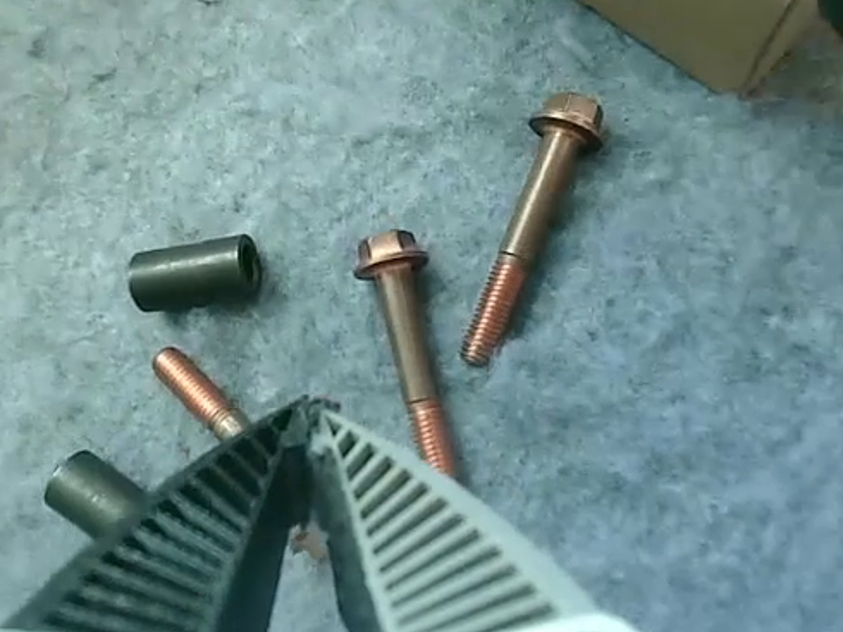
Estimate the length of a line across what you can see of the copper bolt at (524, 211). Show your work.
Real size: about 6.0 cm
Edges: (476, 307), (583, 97)
Size in the image = sqrt((583 - 476)^2 + (307 - 97)^2) = 236 px
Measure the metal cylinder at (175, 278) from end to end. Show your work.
Real size: about 3.7 cm
Edges: (130, 286), (261, 264)
Size in the image = sqrt((261 - 130)^2 + (286 - 264)^2) = 133 px
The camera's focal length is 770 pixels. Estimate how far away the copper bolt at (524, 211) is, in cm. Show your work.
Depth = focal length * real size / size in the image = 770 * 6.0 / 236 = 19.6 cm
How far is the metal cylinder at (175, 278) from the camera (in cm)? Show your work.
Depth = focal length * real size / size in the image = 770 * 3.7 / 133 = 21.4 cm
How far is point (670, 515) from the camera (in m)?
0.19
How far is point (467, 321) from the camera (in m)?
0.21
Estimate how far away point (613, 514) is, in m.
0.19
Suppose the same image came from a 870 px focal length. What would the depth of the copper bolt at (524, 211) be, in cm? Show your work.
Depth = focal length * real size / size in the image = 870 * 6.0 / 236 = 22.1 cm
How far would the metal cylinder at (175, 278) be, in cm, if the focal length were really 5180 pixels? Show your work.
Depth = focal length * real size / size in the image = 5180 * 3.7 / 133 = 144.1 cm
